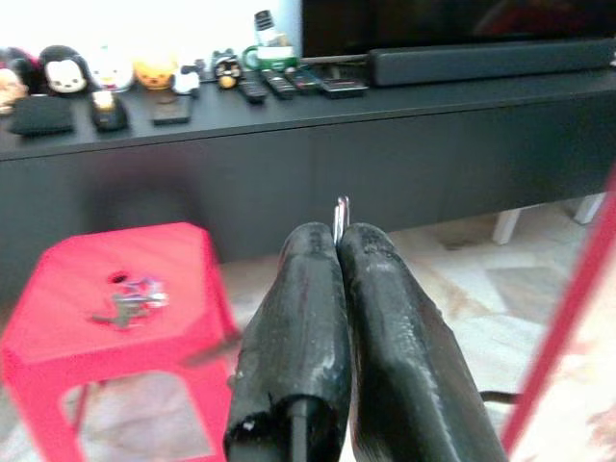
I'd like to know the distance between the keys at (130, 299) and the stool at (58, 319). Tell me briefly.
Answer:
Around 10.0 centimetres.
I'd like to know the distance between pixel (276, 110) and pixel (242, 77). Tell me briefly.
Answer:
Around 22.4 centimetres.
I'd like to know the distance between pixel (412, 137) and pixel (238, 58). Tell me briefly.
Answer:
Around 53.8 centimetres.
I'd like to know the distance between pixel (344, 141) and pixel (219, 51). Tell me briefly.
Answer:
Around 48.1 centimetres.
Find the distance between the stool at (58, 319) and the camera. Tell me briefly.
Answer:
It's 51.9 centimetres away.
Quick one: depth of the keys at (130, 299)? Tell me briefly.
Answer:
I'd say 52.2 centimetres.
